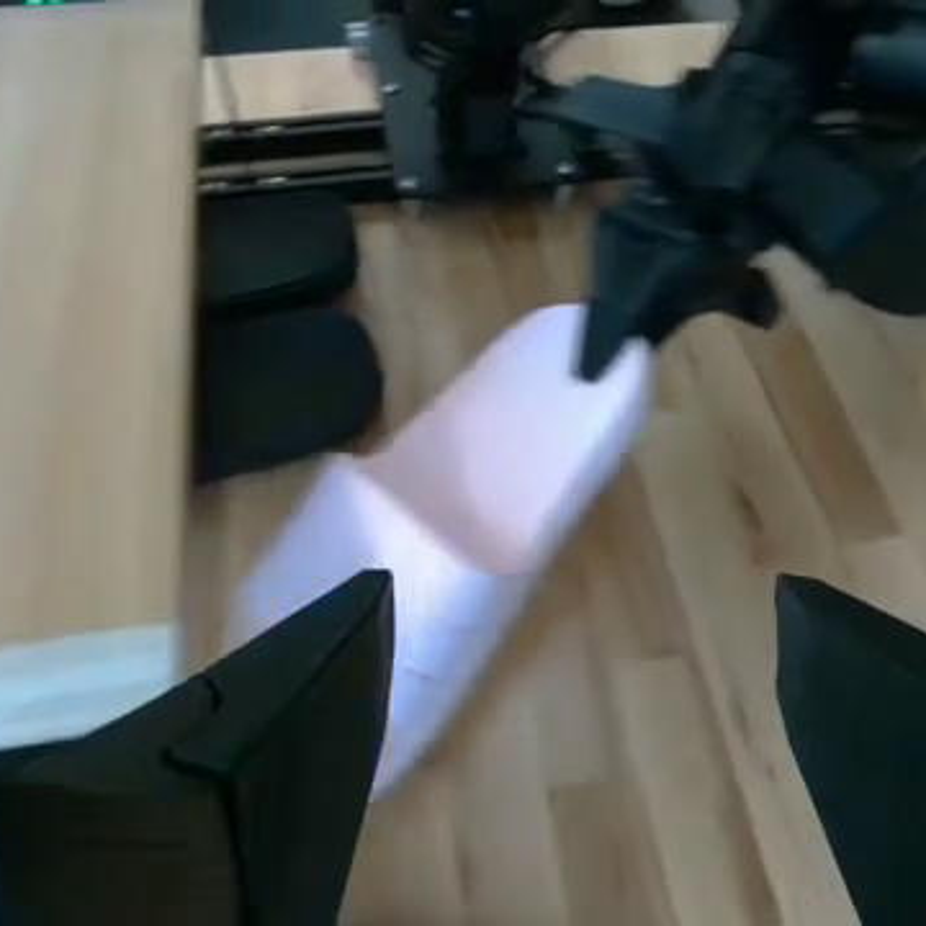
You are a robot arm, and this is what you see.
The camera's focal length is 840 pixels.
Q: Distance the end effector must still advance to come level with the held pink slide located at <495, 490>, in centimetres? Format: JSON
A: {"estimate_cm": 23.9}
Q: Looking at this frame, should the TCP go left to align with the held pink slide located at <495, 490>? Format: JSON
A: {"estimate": true}
